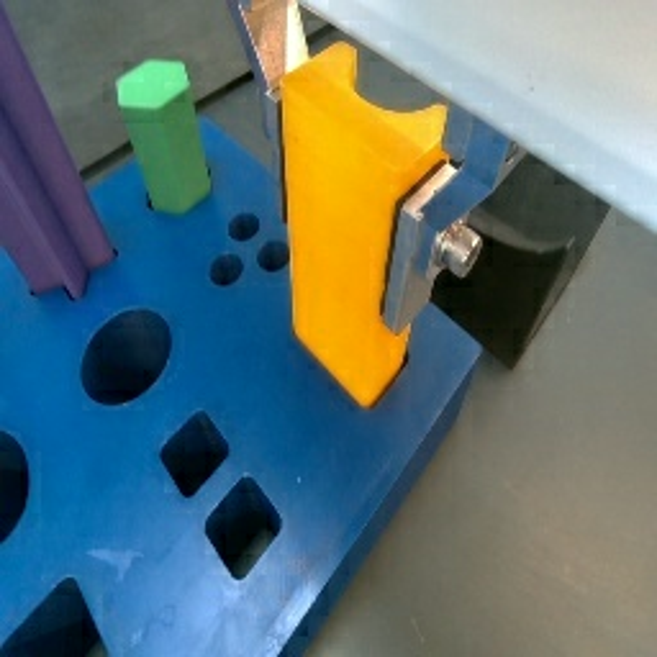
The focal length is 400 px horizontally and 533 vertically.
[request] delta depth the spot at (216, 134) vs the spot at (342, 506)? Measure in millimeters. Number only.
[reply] 123
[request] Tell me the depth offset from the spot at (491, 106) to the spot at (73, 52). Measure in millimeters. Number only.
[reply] 259
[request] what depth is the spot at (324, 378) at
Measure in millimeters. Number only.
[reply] 181
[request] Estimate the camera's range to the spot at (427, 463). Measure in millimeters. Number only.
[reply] 210
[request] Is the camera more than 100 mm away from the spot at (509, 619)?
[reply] yes
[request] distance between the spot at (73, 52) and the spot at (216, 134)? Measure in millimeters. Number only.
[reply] 159
